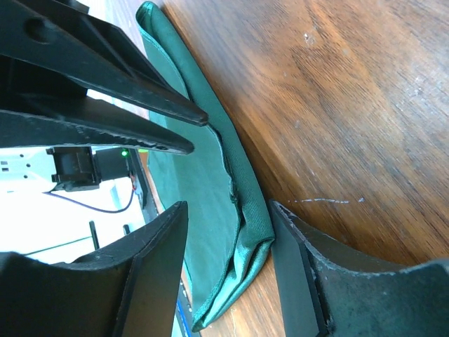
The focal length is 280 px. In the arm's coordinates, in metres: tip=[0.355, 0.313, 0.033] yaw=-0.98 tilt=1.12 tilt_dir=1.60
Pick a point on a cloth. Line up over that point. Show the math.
Cloth: at (242, 250)
Where the gripper would land: (239, 202)
Error right in the picture ≈ 0.007 m
Error up in the picture ≈ -0.027 m
Picture right, in the arm's axes = (cos(yaw), sin(yaw)) = (cos(-0.98), sin(-0.98)) = (0.557, -0.830)
Picture up, in the arm's axes = (-sin(yaw), cos(yaw)) = (0.830, 0.557)
Move = error right * picture right + error up * picture up = 0.007 * (0.557, -0.830) + (-0.027) * (0.830, 0.557) = (-0.019, -0.021) m
Goal = tip + move = (0.355, 0.313) + (-0.019, -0.021) = (0.336, 0.292) m
Length of the move = sqrt((-0.019)^2 + (-0.021)^2) = 0.028 m
Lined up before moving (within 0.02 m)? 0.028 >= 0.02, so no
